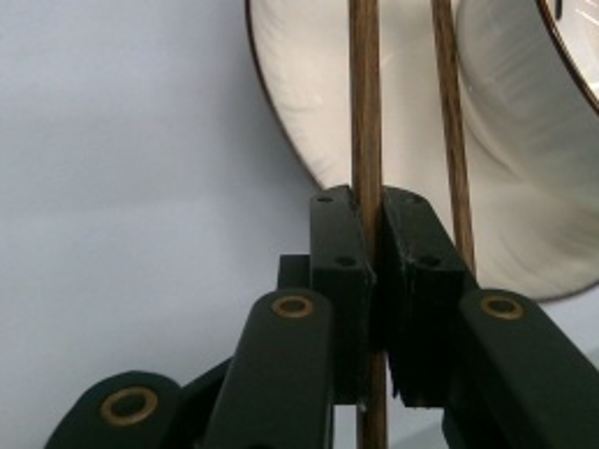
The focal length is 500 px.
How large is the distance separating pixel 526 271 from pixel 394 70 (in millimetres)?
88

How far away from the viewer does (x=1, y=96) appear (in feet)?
0.49

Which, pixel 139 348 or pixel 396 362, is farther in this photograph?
pixel 139 348

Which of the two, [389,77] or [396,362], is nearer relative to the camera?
[396,362]

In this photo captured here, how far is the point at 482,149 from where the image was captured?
19.0 centimetres

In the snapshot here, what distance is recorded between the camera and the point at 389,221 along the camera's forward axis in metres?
0.09

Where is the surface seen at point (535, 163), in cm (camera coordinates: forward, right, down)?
(15.0, 7.2, -1.9)

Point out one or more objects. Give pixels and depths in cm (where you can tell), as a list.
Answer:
- plate (311,72): 17.5 cm
- chopstick (361,72)

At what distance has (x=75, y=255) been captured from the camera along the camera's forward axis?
0.477ft

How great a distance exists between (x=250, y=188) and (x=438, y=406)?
10.2cm

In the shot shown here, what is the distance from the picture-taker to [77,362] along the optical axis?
5.48 inches

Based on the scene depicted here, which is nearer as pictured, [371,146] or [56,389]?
[371,146]

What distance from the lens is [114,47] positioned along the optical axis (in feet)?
0.54

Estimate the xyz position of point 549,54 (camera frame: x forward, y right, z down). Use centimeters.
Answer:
(12.5, 6.3, -4.3)

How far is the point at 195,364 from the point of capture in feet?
0.49

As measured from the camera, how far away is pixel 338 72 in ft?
0.59

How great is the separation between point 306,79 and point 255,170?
0.118ft
